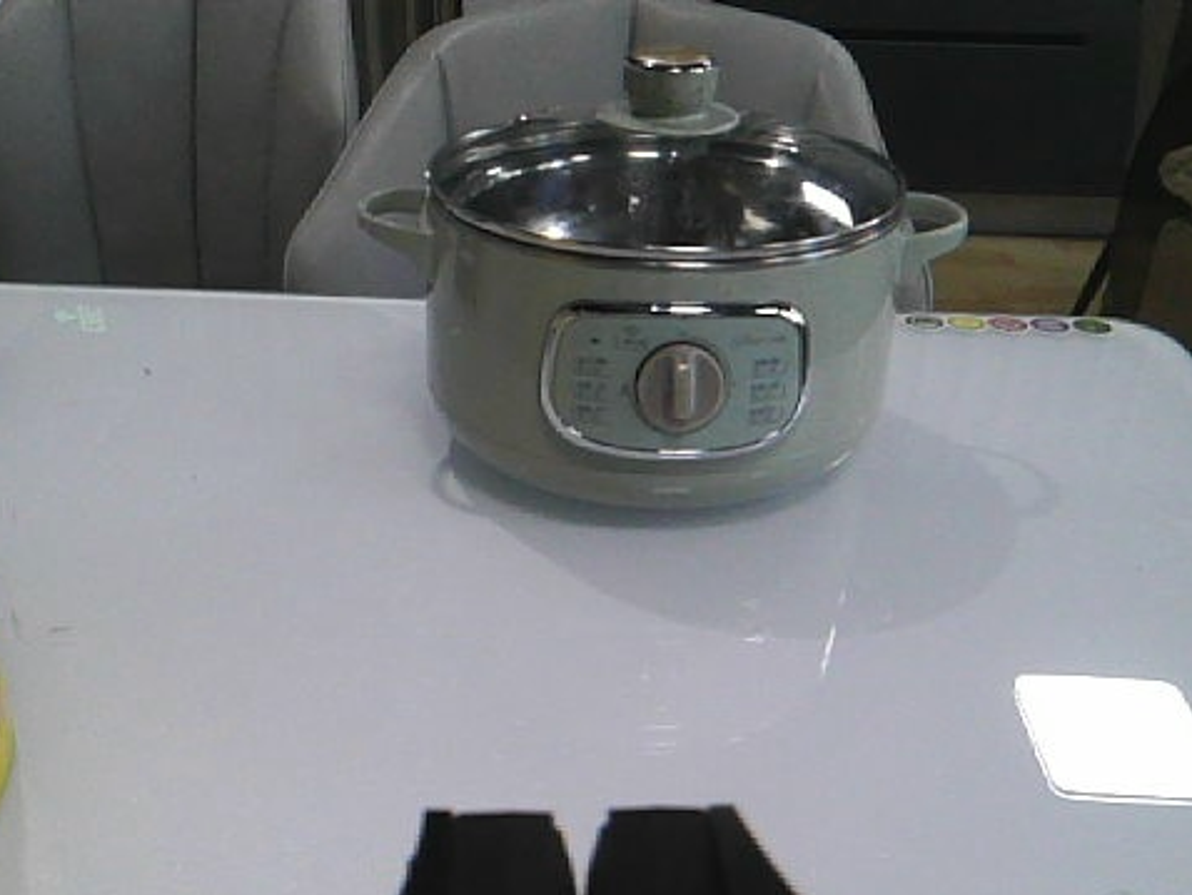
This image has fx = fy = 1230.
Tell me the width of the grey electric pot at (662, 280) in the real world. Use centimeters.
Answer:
25.7 centimeters
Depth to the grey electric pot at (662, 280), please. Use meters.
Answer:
0.530 meters
